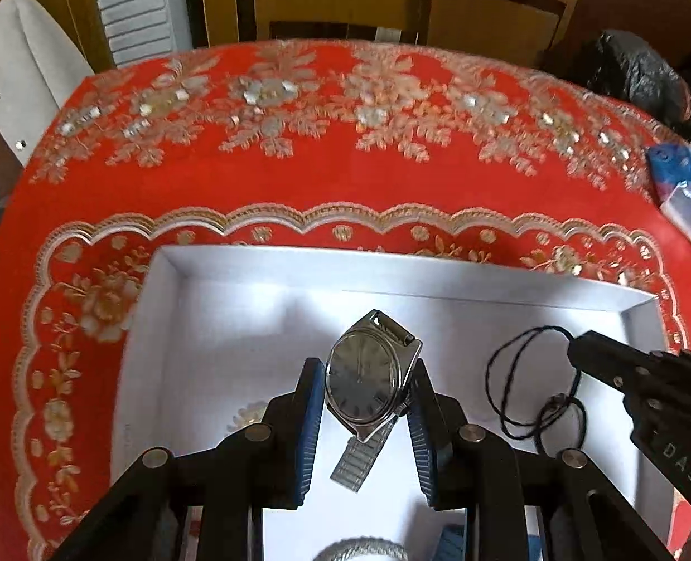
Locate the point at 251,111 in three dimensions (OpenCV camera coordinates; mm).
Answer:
(-80, -142, 257)

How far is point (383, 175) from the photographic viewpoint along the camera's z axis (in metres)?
0.238

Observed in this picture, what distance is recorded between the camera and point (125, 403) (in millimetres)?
129

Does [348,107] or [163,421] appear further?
[348,107]

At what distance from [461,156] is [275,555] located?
302mm

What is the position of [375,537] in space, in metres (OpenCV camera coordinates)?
(0.013, 0.130, 0.138)

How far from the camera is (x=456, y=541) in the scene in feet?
0.395

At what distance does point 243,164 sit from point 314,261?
112 mm

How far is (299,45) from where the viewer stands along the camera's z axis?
0.314 metres

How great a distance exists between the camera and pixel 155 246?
0.648 feet

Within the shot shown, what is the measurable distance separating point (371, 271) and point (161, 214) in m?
0.148

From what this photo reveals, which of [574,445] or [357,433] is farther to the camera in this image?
[574,445]

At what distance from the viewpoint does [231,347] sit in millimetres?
175

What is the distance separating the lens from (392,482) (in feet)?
0.501

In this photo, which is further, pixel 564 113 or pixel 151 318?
pixel 564 113

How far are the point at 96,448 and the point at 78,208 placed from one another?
6.95 inches

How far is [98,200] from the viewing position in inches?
8.22
